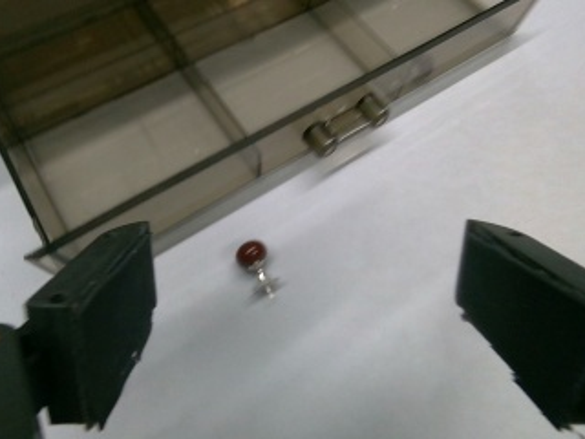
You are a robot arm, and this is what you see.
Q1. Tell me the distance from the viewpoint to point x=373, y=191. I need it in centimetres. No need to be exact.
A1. Depth: 16 cm.

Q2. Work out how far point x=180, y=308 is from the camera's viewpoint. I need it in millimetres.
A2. It's 134 mm away.

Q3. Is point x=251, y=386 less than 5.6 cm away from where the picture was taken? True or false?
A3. False.

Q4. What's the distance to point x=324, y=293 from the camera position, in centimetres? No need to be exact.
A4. The depth is 14 cm.

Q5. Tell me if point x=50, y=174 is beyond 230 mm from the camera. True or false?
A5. False.

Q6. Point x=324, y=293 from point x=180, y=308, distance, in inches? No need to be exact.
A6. Just about 2 in.

